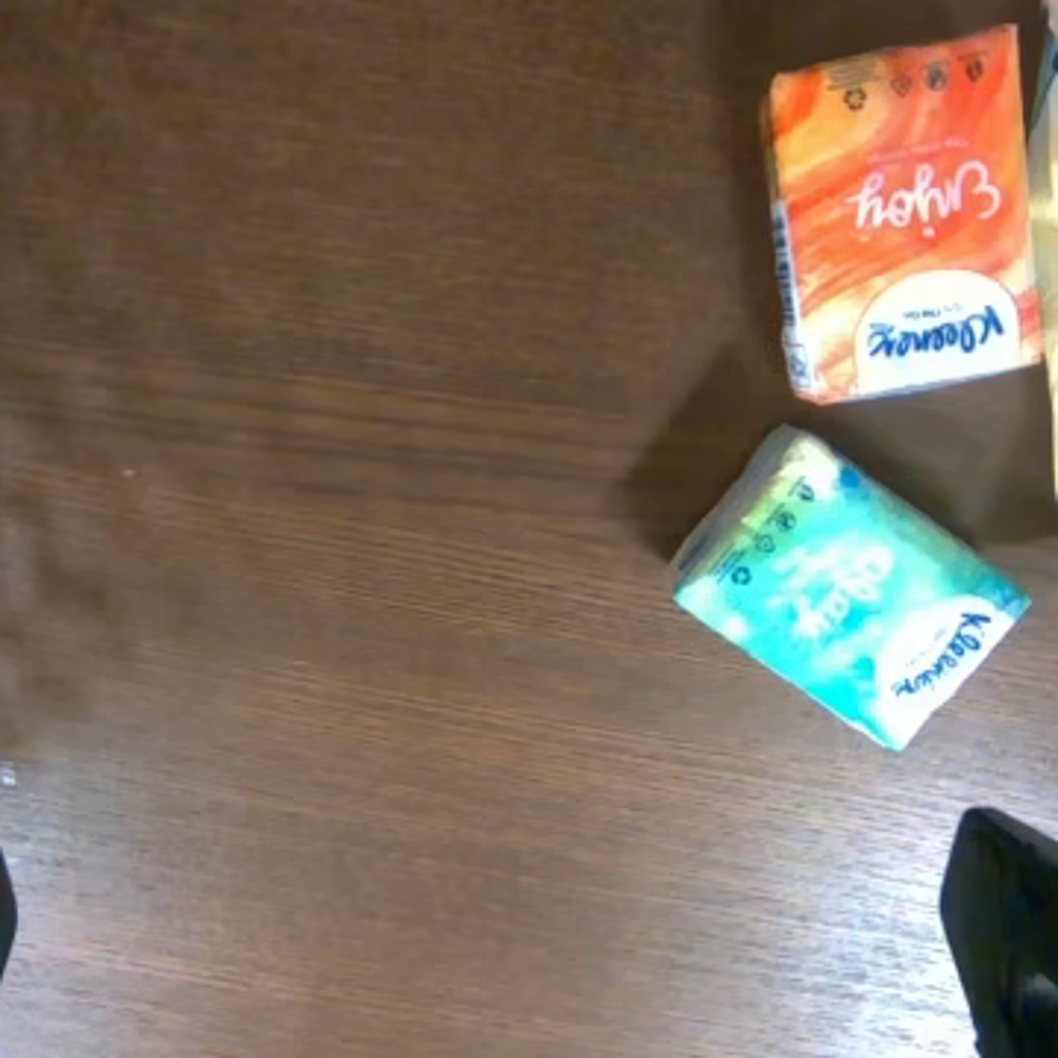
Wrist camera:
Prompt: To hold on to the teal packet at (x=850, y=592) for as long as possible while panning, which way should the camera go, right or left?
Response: Right.

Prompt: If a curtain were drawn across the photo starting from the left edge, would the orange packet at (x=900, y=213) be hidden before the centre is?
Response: No.

